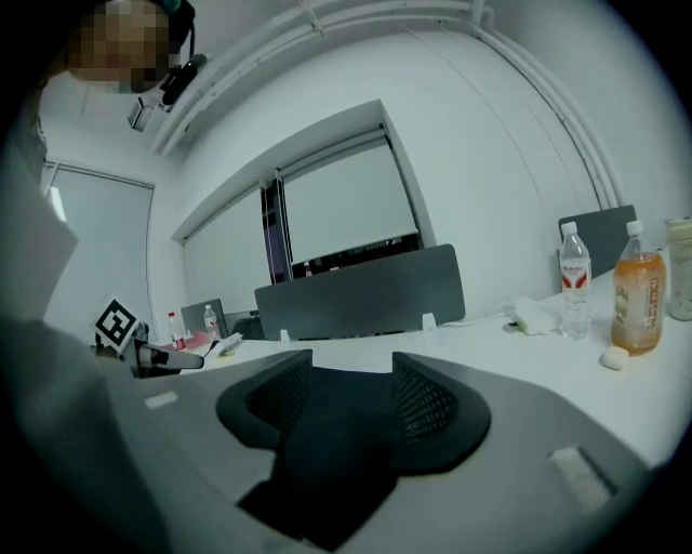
Report the depth value at the spot at column 214, row 213. (in metres) Leave out the unit. Answer: 1.069
Tell me the distance between the camera and the spot at column 283, row 139. (in metres) Leave out the unit. Answer: 0.688
From where this photo was taken, how far away is the spot at column 440, row 293 (metres)? Leave out the unit. Answer: 0.439
Is the camera more than 3 meters away from the spot at column 200, row 265? Return a boolean. Answer: False
I want the one farther from the camera, the spot at column 441, row 168 or the spot at column 389, row 154. Answer: spot at column 389, row 154
